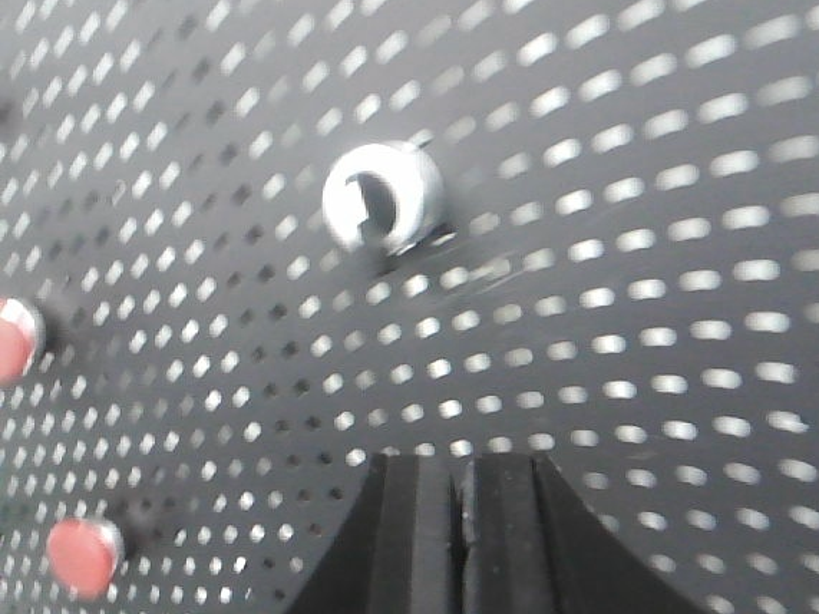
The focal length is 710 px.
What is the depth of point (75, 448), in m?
0.348
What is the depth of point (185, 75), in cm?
26.9
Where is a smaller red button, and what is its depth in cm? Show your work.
Position in the image: (83, 551)
Edge pixels: (48, 537), (115, 570)
Size in the image = √((115 - 48)² + (570 - 537)²) = 75 px
Real size ≈ 3.4 cm
Distance from the camera = focal length · real size / size in the image = 710 · 3.4 / 75 = 32.2 cm
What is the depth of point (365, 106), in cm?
24.3
